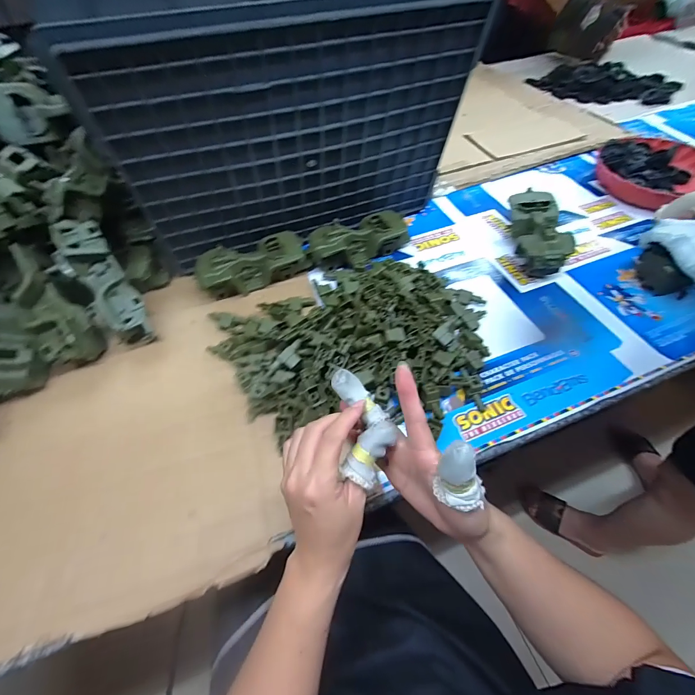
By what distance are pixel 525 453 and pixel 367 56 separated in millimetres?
1192

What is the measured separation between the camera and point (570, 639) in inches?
11.07

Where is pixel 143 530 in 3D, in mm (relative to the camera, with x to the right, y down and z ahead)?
(-224, 202, 376)

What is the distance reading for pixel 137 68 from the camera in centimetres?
33.5

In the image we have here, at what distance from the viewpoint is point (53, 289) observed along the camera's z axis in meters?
0.483

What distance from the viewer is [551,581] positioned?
0.284 m

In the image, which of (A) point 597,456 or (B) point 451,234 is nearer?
(B) point 451,234

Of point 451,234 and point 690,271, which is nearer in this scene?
point 690,271

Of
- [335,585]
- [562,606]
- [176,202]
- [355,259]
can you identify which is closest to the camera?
[335,585]

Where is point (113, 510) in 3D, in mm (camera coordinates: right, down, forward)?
(-267, 185, 388)

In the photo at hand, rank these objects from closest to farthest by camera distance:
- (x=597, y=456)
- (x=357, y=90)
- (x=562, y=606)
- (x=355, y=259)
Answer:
(x=562, y=606), (x=357, y=90), (x=355, y=259), (x=597, y=456)

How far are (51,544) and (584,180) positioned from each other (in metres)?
1.081

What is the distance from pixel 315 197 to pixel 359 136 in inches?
4.38

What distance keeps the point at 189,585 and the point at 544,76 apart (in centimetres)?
148.6

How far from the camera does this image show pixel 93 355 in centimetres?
49.0

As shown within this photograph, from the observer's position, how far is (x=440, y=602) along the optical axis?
1.409 ft

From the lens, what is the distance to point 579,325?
52.1cm

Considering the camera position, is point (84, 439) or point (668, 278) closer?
point (84, 439)

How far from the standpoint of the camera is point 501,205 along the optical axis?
0.696m

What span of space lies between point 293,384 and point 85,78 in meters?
0.370

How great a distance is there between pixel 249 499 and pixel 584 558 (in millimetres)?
1198

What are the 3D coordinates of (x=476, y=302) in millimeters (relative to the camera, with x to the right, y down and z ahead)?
(206, -72, 543)

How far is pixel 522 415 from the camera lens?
1.436 ft
